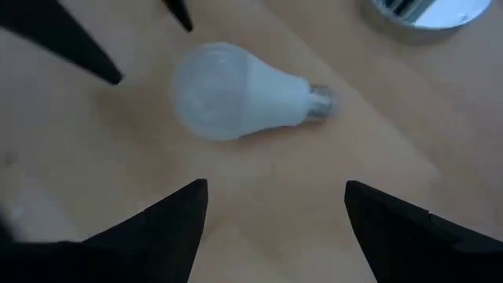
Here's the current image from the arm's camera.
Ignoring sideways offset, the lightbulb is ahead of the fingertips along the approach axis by 4.7 centimetres.
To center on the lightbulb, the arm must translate left.
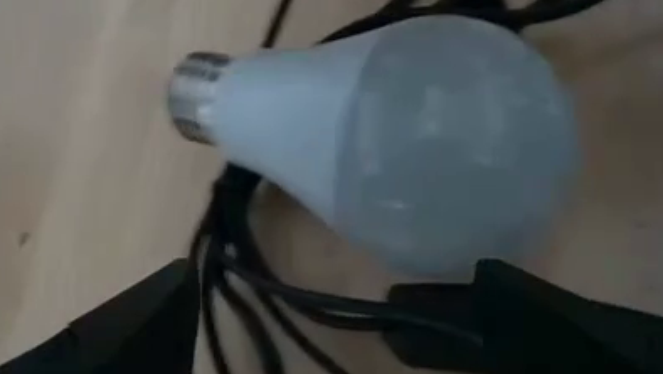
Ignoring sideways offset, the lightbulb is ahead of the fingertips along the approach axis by 2.1 centimetres.
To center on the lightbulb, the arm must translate right.
